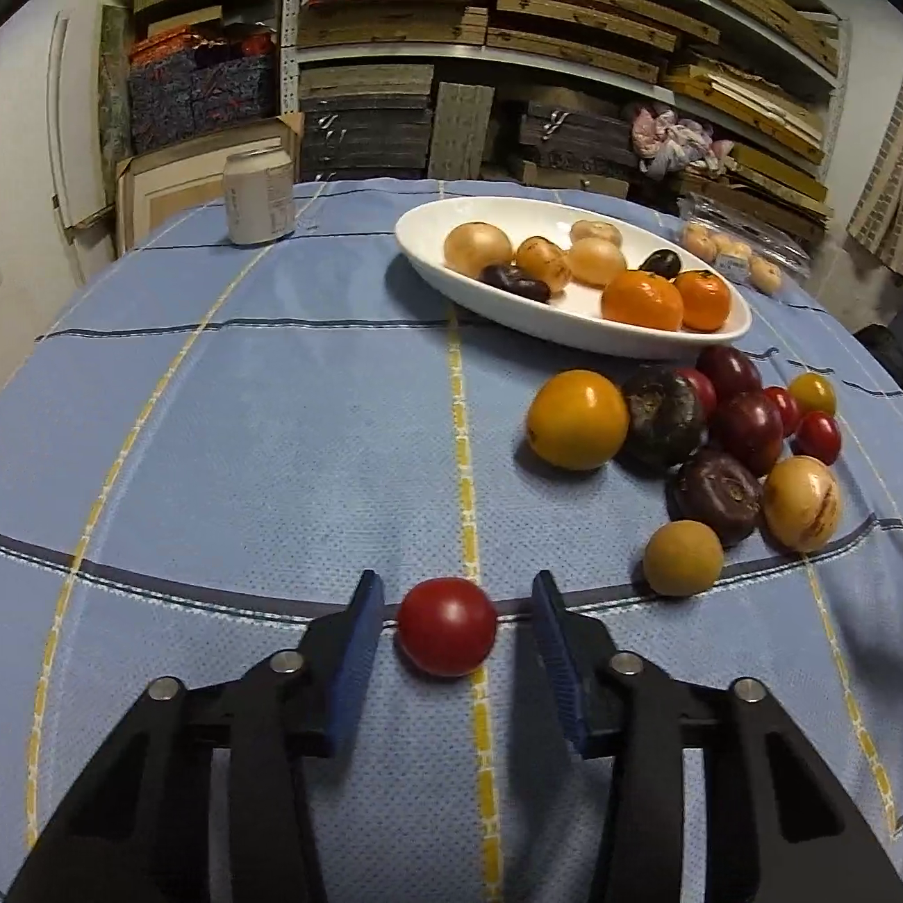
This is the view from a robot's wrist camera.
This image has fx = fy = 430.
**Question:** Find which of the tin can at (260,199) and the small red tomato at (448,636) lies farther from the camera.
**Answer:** tin can

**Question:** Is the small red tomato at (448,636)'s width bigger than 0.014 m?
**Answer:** Yes

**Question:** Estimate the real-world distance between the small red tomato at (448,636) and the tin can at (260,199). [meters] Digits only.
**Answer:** 0.369

